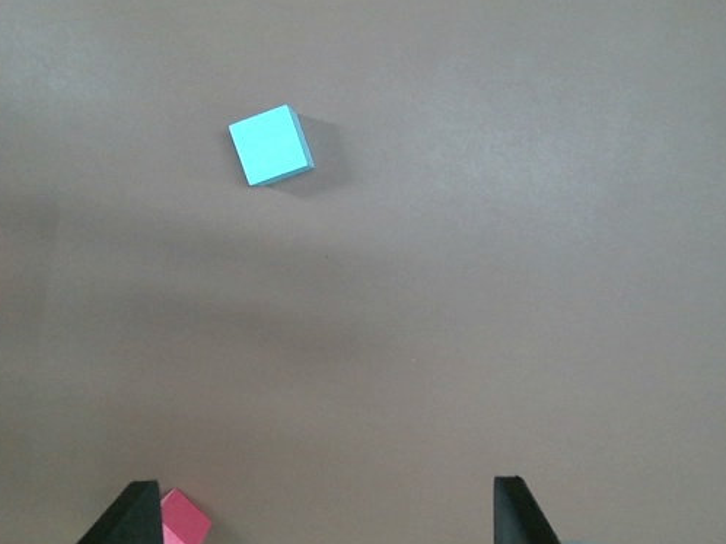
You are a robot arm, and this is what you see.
Projected onto the approach axis, the distance from the fingertips to the blue block at [270, 142] comes to 0.380 m.
Relative to the jaws, the side-to-side position of the blue block at [270, 142] is 0.075 m to the left.
Seen from the wrist camera, the blue block at [270, 142] sits off the gripper axis vertically, at 0.144 m up.
